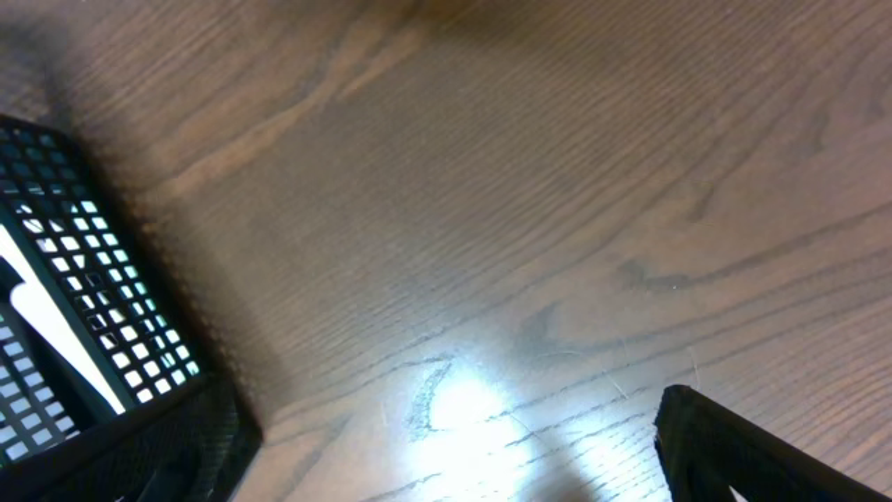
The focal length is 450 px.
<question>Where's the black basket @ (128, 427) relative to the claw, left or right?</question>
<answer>left</answer>
